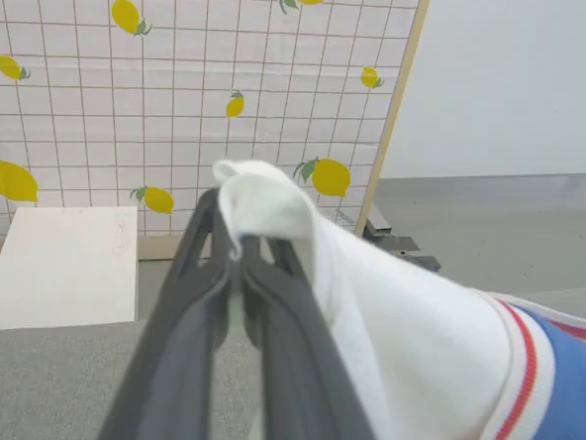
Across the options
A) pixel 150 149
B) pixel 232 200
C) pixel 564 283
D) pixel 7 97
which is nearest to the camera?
pixel 232 200

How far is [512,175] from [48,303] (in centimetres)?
118.0

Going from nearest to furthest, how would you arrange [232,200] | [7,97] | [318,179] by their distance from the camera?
[232,200] → [7,97] → [318,179]

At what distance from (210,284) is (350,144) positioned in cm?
86.8

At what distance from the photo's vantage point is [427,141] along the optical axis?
47.45 inches

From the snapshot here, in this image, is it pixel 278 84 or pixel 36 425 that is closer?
pixel 36 425

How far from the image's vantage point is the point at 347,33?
2.569 feet

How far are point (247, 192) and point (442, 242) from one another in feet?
3.774

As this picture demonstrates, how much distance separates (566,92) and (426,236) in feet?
1.606

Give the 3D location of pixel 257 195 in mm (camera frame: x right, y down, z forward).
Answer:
(-7, -5, 94)

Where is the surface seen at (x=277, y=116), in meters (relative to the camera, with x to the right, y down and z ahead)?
(-0.027, -0.185, 0.844)

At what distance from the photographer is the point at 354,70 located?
830 mm

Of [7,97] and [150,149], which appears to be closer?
[7,97]

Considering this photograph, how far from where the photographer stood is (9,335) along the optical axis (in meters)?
0.399

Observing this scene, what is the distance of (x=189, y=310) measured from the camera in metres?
0.072

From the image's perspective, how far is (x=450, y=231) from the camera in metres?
1.231

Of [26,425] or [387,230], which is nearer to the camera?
[26,425]

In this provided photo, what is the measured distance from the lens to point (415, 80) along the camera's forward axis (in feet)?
3.545

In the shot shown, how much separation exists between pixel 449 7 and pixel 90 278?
2.867ft

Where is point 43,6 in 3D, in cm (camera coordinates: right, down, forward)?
(-35.8, -30.9, 62.1)

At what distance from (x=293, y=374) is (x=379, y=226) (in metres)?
1.024

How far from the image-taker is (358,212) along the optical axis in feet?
3.400

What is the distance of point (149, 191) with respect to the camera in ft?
2.858
